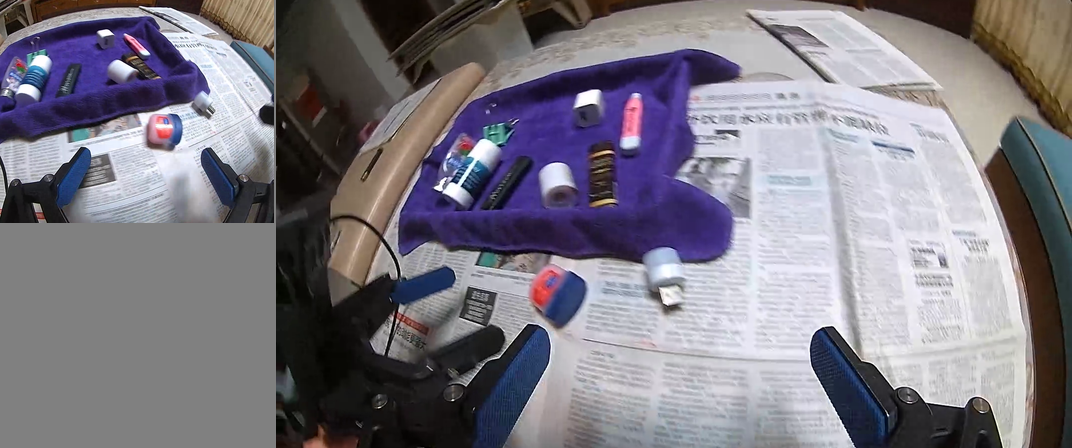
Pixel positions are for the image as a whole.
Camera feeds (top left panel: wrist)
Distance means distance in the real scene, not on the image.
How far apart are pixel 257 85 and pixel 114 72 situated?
14.53 inches

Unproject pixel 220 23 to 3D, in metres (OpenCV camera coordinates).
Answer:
(1.483, -1.594, 1.770)

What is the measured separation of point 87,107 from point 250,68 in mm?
464

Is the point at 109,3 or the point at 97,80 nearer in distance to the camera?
the point at 97,80

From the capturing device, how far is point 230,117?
186 millimetres

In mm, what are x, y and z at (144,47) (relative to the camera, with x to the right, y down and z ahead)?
(12, -124, 246)

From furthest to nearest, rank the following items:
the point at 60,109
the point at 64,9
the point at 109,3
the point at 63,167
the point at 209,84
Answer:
1. the point at 109,3
2. the point at 64,9
3. the point at 209,84
4. the point at 60,109
5. the point at 63,167

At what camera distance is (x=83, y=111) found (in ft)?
0.45

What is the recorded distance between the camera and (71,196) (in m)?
0.07

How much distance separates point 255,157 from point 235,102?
110 mm

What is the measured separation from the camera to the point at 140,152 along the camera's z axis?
143 millimetres

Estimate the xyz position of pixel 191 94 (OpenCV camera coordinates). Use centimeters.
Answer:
(7.7, -2.4, 18.3)

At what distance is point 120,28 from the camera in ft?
0.86

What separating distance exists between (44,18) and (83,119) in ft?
6.84

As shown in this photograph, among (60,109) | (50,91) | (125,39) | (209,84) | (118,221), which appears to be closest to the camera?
(118,221)

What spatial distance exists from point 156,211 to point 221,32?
2.53m

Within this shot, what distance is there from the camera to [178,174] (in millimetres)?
133

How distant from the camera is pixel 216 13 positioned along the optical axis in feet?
5.65

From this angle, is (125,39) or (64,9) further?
(64,9)

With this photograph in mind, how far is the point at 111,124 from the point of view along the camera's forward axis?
15.6cm

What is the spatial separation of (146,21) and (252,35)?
2.25 m

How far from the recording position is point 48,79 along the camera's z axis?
0.18m

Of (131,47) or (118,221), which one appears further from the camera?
(131,47)
